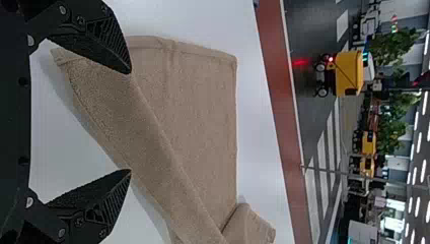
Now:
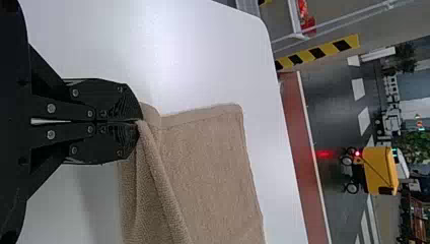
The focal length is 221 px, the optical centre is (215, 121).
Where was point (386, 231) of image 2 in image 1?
[347, 126]
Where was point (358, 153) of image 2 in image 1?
[331, 58]
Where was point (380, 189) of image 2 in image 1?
[347, 91]
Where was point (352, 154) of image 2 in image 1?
[326, 60]
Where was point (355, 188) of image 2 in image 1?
[325, 92]
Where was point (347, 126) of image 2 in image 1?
[324, 32]
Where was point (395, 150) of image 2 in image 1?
[365, 55]
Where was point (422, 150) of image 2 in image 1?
[390, 53]
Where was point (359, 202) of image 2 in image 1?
[327, 105]
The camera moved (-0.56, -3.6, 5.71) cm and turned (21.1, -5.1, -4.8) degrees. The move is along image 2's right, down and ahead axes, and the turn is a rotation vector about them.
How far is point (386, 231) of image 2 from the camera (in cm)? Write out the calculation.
Match in image 1: (347, 126)
Lens distortion: small
Corrected for the turn = (347, 126) rotated by (-21.1, 5.1, 4.8) degrees = (385, 230)
Shift in x = 385 - 386 = -1 px, too small to triangulate
Estimated depth ≈ 637.6 cm
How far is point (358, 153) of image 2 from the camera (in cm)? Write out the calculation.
Match in image 1: (331, 58)
Lens distortion: small
Corrected for the turn = (331, 58) rotated by (-21.1, 5.1, 4.8) degrees = (355, 151)
Shift in x = 355 - 358 = -3 px, too small to triangulate
Estimated depth ≈ 375.9 cm
